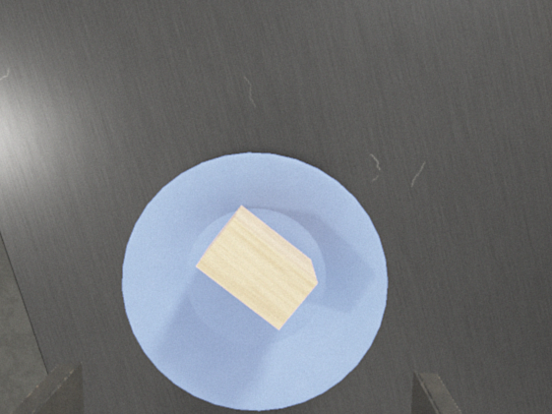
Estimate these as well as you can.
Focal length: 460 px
How distant is the plate at (223, 327) from the point at (300, 241) (centimeters)? Just the number.
Answer: 7.5
How far is the block at (259, 267) from the point at (306, 378) (centimeters)? Just the number.
Answer: 9.4
Give me the depth of the block at (259, 267). I need it in centimeters. Just the number.
Answer: 24.1
Please determine how far apart the point at (398, 404) and the point at (546, 136) are. I need it in centimeters. Just the number.
Answer: 19.7
Roughly how far is the point at (480, 24) from the point at (328, 264) in the actual scene (centimeters)? Just the number.
Answer: 17.3
Find the depth of the point at (106, 37). I need it in centimeters. Just the number.
Answer: 27.7
